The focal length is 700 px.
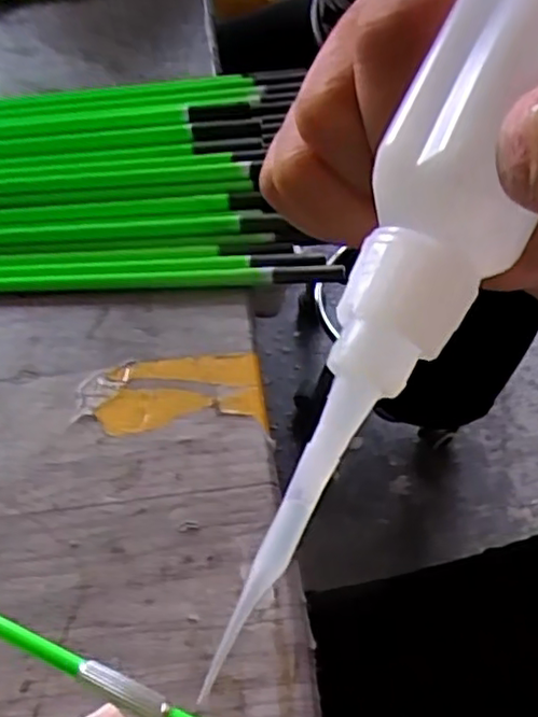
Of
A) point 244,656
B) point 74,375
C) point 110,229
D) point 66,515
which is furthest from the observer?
point 110,229

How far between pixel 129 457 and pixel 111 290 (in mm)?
100

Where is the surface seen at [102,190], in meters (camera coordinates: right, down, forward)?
(-0.093, -0.094, 0.397)

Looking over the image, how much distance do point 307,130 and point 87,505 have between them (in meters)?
0.21

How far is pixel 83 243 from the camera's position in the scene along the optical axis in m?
0.38

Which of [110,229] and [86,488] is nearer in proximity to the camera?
[86,488]

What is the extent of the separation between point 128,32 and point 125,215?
0.19 m

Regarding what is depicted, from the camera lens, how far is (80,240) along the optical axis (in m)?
0.38

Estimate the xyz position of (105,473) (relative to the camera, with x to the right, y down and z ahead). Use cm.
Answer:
(-7.3, 5.1, 30.8)

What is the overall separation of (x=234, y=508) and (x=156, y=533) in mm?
34

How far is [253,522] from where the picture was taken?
29.2 cm

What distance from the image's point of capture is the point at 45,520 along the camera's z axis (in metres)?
0.30

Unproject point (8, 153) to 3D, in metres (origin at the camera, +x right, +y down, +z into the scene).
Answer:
(-0.152, -0.119, 0.413)

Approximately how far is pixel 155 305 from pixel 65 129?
0.444 ft

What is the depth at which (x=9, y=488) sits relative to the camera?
306 mm

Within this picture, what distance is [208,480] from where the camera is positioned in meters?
0.30

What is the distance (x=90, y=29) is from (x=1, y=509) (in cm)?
35.8

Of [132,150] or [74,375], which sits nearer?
[74,375]

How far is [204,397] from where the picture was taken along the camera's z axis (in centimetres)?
32.9

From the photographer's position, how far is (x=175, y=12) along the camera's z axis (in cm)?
48.9

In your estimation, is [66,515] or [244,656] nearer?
[244,656]

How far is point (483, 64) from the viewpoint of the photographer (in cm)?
11.5

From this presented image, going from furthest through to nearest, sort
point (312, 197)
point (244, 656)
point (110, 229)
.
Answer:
point (110, 229) > point (244, 656) > point (312, 197)
